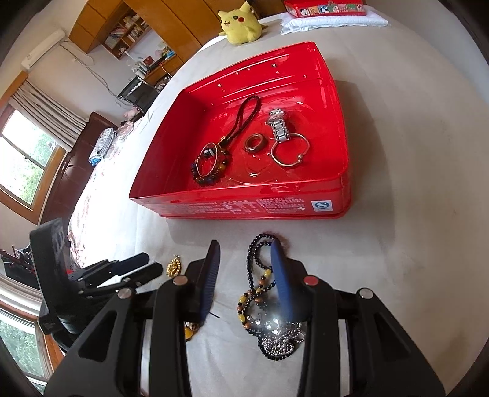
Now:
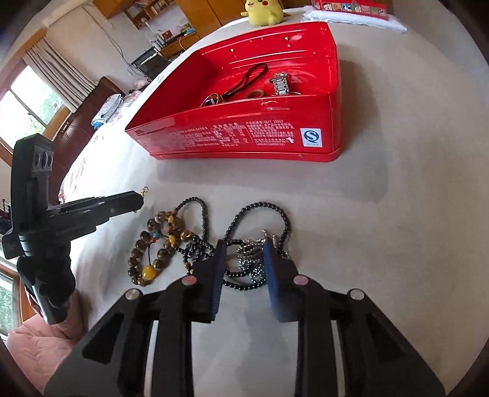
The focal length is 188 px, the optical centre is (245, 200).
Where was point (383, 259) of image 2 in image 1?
[391, 302]
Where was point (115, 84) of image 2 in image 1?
[106, 118]
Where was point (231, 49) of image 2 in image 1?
[219, 84]
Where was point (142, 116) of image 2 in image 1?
[144, 180]
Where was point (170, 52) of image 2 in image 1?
[154, 77]
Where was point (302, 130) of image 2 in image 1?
[312, 202]
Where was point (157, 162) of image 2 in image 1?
[167, 221]
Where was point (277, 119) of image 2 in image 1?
[288, 196]
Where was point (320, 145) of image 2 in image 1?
[330, 209]
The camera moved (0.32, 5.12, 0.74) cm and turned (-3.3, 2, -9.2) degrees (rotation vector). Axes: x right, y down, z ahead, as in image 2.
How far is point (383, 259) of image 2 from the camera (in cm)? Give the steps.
Same point in image 1: (391, 302)
Lens distortion: too large to triangulate
Estimated depth ≈ 9.7 cm
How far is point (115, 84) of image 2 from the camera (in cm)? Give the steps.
Same point in image 1: (106, 118)
Lens distortion: too large to triangulate
Estimated depth ≈ 182.0 cm
